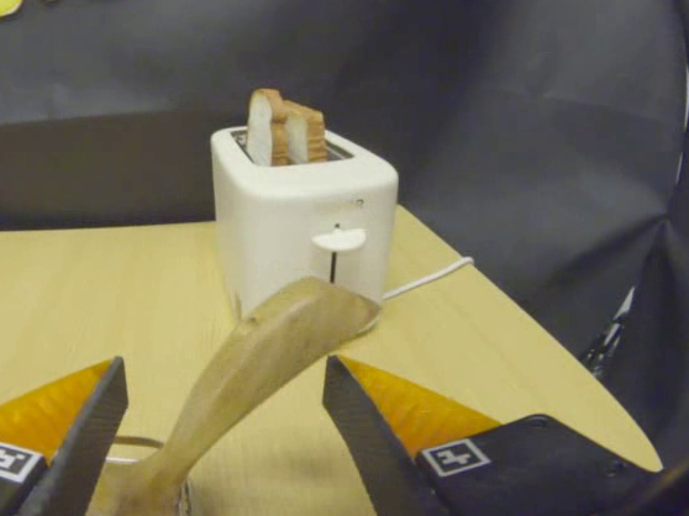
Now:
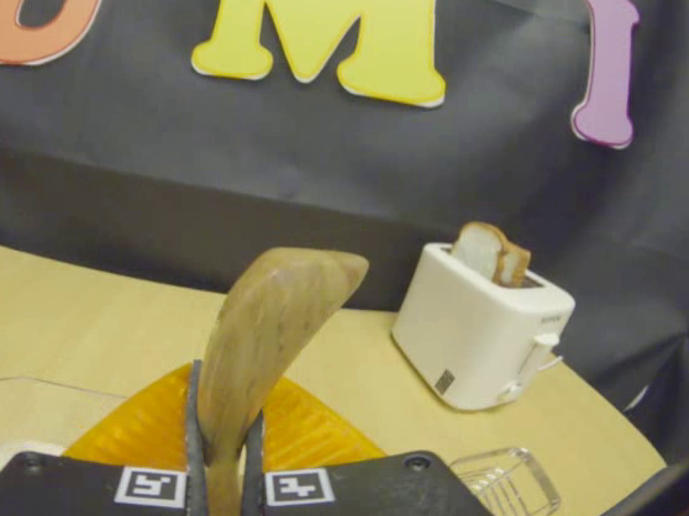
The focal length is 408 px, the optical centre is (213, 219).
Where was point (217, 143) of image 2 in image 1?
out of view
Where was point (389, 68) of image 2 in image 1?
out of view
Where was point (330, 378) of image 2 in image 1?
[108, 297]
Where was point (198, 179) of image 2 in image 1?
out of view
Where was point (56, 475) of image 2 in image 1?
on the gripper
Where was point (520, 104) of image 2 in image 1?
out of view
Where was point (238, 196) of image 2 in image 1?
[23, 129]
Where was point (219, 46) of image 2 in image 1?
out of view
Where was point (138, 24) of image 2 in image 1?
out of view
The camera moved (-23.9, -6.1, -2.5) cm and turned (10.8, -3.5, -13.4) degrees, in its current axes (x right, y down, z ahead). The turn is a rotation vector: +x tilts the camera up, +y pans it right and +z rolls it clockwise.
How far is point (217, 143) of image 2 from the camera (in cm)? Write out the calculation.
In image 1: out of view, so can't triangulate
Estimated depth ≈ 56.7 cm
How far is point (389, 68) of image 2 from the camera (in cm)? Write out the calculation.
In image 1: out of view, so can't triangulate
Estimated depth ≈ 48.7 cm
